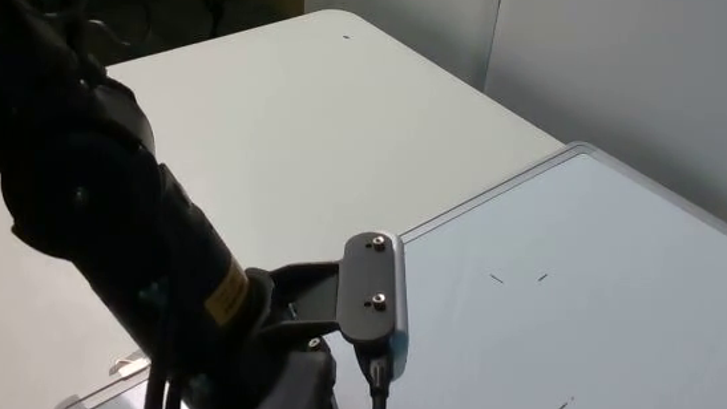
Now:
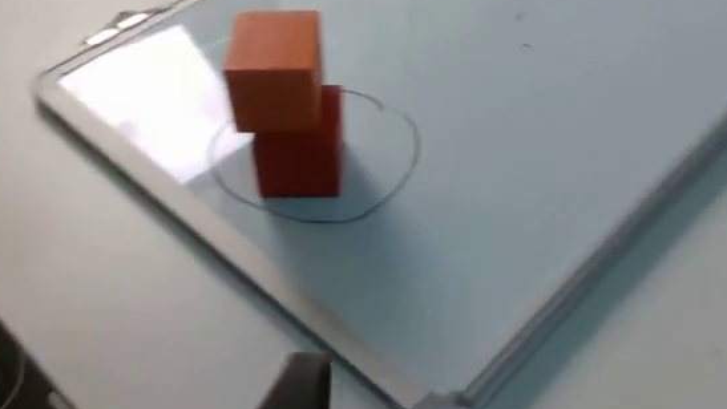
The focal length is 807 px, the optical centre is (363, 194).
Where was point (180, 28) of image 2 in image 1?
hidden
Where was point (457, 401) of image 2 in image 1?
out of view
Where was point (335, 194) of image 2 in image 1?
out of view
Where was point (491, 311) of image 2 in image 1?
out of view
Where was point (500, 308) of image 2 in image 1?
out of view
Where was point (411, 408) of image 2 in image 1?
out of view
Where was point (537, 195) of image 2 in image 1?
out of view
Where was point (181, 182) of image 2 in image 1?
out of view
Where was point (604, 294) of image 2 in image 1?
out of view
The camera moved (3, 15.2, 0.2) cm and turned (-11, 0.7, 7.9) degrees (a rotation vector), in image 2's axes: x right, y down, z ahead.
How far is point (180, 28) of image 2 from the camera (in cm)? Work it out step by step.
In image 1: hidden, so can't triangulate
Estimated depth ≈ 62.4 cm
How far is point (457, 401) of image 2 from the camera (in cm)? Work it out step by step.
In image 1: out of view, so can't triangulate
Estimated depth ≈ 41.4 cm
